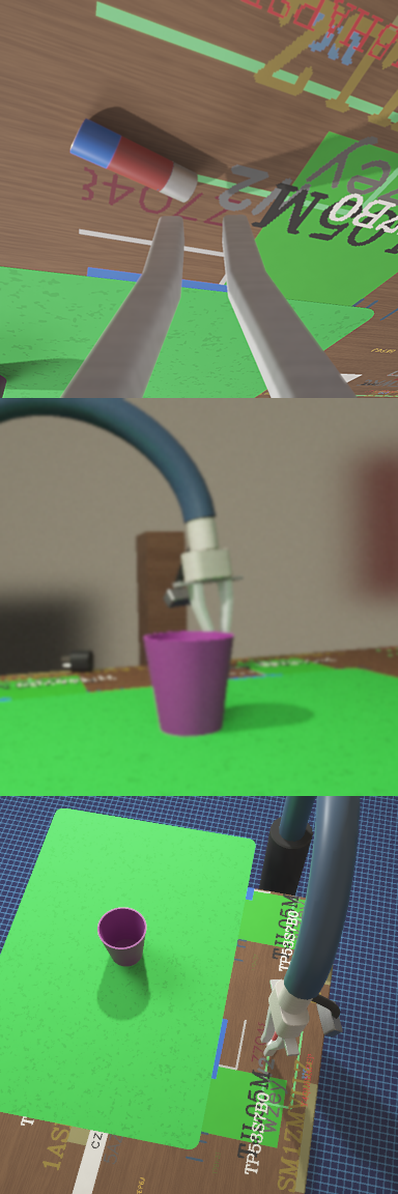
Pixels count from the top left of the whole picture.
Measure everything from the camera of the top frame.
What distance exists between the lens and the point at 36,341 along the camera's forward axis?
226mm

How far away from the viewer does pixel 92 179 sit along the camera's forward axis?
0.12 metres

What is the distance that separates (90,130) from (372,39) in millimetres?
104

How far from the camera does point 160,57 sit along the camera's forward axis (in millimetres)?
93

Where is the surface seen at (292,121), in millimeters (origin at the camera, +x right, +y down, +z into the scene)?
(39, -32, 112)

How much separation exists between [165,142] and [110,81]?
0.101ft

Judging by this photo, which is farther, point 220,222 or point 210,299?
point 210,299

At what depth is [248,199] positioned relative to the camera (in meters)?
0.14

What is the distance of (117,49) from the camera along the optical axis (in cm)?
9.1

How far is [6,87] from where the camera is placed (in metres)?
0.10

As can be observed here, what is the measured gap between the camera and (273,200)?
0.460ft

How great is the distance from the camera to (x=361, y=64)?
0.10 metres

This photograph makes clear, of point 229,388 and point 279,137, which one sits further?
point 229,388

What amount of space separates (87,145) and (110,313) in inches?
5.97

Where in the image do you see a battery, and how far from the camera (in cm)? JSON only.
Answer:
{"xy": [132, 160], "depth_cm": 10.4}

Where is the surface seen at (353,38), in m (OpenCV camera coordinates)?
(0.053, -0.055, 0.093)

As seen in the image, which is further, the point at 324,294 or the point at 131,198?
the point at 324,294

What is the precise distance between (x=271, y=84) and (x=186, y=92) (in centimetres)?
3.2
